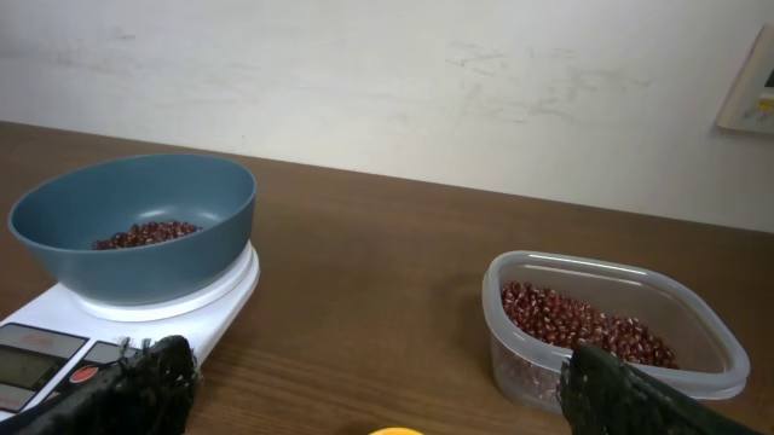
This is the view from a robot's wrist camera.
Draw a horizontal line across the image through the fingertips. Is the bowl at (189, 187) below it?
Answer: No.
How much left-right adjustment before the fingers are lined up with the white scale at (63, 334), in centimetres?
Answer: Left 23.4 cm.
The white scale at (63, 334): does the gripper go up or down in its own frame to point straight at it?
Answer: Down.
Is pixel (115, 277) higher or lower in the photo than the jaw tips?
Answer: Higher.
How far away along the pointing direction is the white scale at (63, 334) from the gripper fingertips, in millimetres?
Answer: 148 mm.
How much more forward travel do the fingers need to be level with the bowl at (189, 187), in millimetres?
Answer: 290 mm.
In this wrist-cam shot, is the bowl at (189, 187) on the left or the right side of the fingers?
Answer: Left.
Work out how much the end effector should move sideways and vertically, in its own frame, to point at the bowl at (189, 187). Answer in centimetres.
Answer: Left 19.4 cm, down 6.3 cm.
